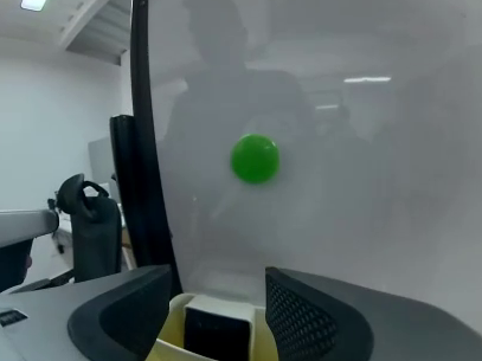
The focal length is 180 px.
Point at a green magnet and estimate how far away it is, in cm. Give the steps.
Pixel: (256, 161)
Endpoints: (230, 159), (280, 159)
Span in pixels = 280 - 230 = 50 px
Actual span: about 2.9 cm
Depth = focal length * actual span / span in pixels = 180 * 2.9 / 50 = 10.4 cm
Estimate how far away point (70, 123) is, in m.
1.692
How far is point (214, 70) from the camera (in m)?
0.110
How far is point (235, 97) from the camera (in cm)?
10.8
